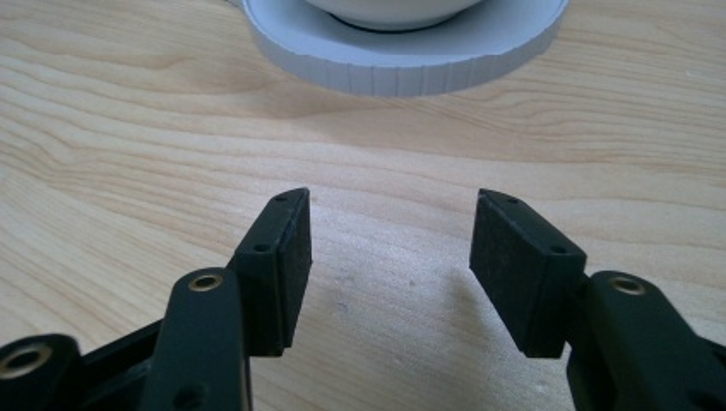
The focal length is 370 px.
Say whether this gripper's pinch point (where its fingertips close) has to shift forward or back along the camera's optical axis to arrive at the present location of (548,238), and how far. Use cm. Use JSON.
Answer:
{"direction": "back", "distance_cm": 3.8}

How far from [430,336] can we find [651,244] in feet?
0.26

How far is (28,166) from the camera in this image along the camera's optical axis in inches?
5.95

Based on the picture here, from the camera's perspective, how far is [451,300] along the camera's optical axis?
0.369ft

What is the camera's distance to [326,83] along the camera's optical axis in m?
0.16

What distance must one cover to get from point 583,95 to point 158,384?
0.17 meters

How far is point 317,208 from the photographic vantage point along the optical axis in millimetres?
133

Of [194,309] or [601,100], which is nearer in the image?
[194,309]

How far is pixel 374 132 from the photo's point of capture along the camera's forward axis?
150 millimetres

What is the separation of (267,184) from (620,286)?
112 millimetres

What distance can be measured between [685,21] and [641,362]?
0.671 feet

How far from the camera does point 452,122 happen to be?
0.15 meters

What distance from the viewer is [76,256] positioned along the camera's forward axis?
0.13 m

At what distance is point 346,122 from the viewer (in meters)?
0.15

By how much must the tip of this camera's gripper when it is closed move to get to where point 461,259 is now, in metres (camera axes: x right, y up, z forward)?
(0.023, -0.011, 0.007)

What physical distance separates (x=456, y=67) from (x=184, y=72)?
12.7 cm

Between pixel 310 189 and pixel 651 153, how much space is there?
0.13 meters

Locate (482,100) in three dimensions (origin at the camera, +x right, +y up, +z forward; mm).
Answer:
(50, 44, 156)

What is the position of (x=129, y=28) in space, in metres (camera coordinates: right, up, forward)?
(-0.128, 0.097, 0.202)

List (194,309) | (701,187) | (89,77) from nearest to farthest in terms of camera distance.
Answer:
(194,309)
(701,187)
(89,77)

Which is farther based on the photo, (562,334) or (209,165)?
(209,165)

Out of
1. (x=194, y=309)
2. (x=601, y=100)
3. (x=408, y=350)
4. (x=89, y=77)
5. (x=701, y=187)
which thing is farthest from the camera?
(x=89, y=77)

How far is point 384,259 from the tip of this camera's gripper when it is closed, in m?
0.01

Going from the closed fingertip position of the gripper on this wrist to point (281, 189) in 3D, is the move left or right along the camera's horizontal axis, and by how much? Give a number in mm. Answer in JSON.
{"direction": "left", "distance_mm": 39}

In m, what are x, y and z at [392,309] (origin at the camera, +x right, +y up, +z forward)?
(0.009, -0.031, 0.112)

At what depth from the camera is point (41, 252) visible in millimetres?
129

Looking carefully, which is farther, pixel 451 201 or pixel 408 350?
pixel 451 201
